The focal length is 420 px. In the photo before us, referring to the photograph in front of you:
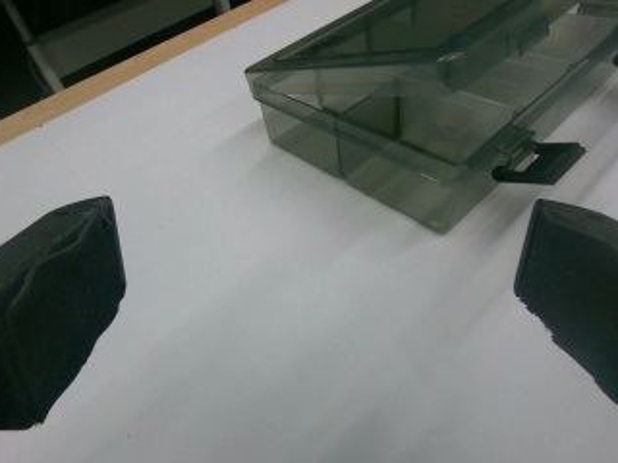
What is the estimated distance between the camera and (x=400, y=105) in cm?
22.6

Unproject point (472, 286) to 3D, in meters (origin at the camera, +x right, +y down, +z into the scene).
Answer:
(0.066, 0.022, 0.174)

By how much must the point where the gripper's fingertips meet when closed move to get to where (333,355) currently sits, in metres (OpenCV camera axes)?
(0.009, 0.052, 0.052)

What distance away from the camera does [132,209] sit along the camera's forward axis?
236 mm

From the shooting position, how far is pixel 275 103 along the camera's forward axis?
225mm

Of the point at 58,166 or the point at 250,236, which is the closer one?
the point at 250,236

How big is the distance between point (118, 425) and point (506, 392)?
13.8 centimetres

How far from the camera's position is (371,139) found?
187 millimetres

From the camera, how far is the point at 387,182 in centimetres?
19.9

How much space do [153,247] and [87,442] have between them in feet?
0.309

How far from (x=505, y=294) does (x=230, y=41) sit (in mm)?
332

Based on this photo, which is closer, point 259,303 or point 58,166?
point 259,303

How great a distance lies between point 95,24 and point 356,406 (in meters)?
1.776

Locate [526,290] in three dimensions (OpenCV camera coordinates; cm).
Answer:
(4.6, 1.3, 9.2)

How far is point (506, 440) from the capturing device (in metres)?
0.133

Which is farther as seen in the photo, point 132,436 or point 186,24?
point 186,24

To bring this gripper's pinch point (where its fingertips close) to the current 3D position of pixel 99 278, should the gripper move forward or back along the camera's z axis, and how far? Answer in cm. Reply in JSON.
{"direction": "back", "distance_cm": 2.8}

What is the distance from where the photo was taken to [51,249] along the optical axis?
6.8 centimetres

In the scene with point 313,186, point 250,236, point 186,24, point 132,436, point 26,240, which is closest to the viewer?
point 26,240

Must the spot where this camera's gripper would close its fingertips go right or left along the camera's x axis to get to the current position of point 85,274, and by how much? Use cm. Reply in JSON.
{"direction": "left", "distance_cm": 4.1}

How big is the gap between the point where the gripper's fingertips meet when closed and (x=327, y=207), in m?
0.110

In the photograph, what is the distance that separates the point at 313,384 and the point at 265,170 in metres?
0.133

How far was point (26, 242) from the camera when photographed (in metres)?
0.069

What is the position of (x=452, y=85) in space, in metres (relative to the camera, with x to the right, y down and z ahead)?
(0.059, -0.060, 0.176)

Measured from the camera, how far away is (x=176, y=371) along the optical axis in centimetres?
16.3

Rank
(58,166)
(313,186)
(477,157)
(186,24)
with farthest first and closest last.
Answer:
1. (186,24)
2. (58,166)
3. (313,186)
4. (477,157)

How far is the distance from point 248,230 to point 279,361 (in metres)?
0.075
